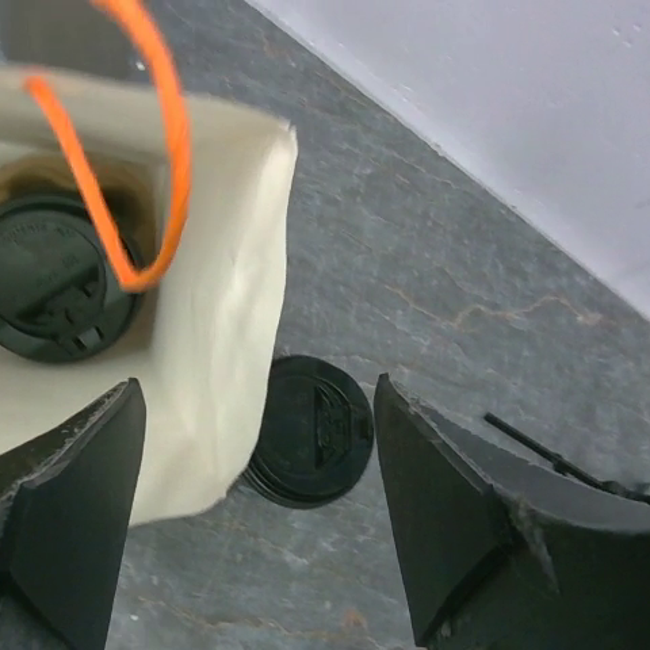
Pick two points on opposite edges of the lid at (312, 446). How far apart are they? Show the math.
Real size ≈ 8.5 cm
Endpoints: (297, 508), (332, 365)
Size in the image = √((332 - 297)² + (508 - 365)²) = 147 px
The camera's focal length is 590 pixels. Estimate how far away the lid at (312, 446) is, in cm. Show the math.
Depth = focal length · real size / size in the image = 590 · 8.5 / 147 = 34.1 cm
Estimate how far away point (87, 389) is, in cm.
29.3
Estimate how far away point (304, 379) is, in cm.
34.4
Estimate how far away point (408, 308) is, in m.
0.52
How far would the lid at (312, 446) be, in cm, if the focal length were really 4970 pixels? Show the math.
Depth = focal length · real size / size in the image = 4970 · 8.5 / 147 = 287.4 cm
